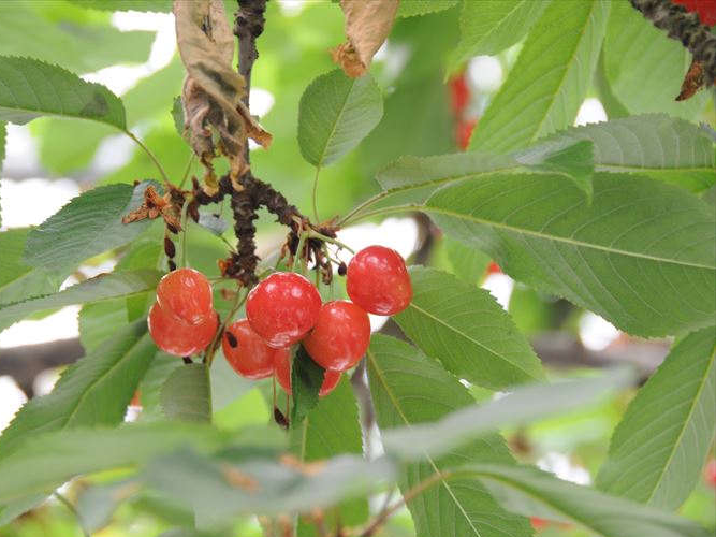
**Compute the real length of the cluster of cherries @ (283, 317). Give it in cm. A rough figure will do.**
8

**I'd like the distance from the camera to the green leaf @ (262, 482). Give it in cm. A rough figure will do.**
30

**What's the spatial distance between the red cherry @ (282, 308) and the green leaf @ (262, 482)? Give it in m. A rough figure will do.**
0.15

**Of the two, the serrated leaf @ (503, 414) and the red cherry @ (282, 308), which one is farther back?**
red cherry

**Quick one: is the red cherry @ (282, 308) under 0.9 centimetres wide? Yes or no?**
No

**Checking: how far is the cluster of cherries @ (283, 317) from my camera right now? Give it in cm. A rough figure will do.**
44

